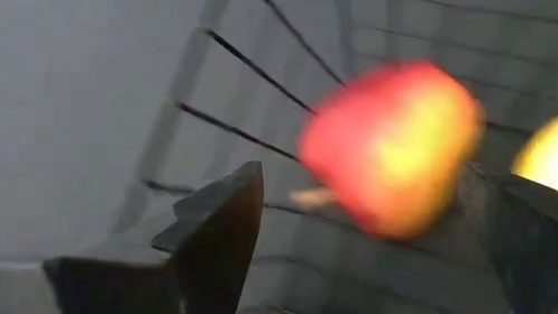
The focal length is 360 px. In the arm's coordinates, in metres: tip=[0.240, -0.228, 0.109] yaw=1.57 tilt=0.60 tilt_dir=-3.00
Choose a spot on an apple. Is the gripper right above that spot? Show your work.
Apple: at (393, 132)
Spot straight below the gripper: (359, 186)
Offset right in the image ~ 0.015 m
Offset up in the image ~ 0.022 m
Image right, in the arm's axes = (cos(yaw), sin(yaw)) = (cos(1.57), sin(1.57)) = (0.001, 1.000)
Image up, in the arm's axes = (-sin(yaw), cos(yaw)) = (-1.000, 0.001)
Move = offset right * image right + offset up * image up = 0.015 * (0.001, 1.000) + 0.022 * (-1.000, 0.001) = (-0.022, 0.015) m
Target = tip + move = (0.240, -0.228) + (-0.022, 0.015) = (0.218, -0.213) m
Length of the move = sqrt((-0.022)**2 + 0.015**2) = 0.027 m
Lined up (within 0.02 m)? 0.027 >= 0.02, so no
